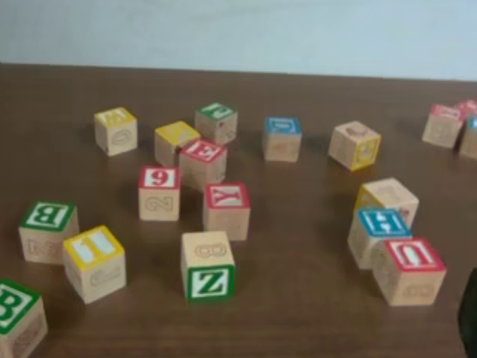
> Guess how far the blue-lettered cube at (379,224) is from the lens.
33.1 cm
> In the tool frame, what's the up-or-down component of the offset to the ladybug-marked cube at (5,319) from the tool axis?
down: 12.6 cm
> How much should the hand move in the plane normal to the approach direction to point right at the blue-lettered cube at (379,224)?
right: 12.8 cm and down: 12.8 cm
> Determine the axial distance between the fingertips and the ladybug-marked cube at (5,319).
11.4 cm
